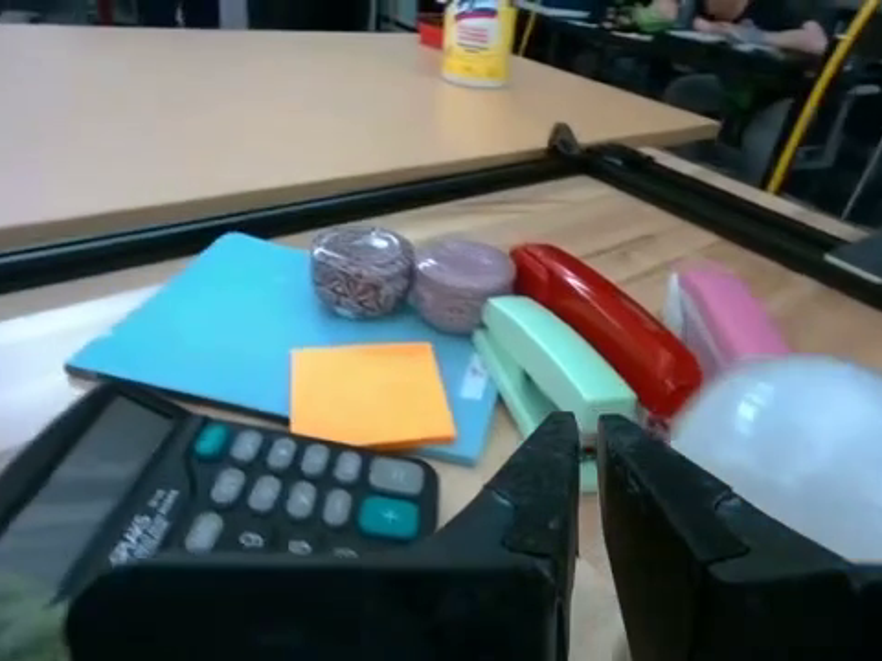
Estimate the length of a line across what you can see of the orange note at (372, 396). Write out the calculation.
Physical span ≈ 7.5 cm
Edge pixels: (292, 399), (446, 394)
Span in pixels = √((446 − 292)² + (399 − 394)²) = 154 px
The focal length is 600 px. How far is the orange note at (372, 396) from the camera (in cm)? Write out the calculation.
Depth = focal length × physical span ÷ span in pixels = 600 × 7.5 ÷ 154 = 29.2 cm
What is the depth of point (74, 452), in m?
0.206
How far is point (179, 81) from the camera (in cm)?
73.6
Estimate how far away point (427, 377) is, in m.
0.314
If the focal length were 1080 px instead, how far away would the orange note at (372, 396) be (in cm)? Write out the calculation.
Depth = focal length × physical span ÷ span in pixels = 1080 × 7.5 ÷ 154 = 52.6 cm
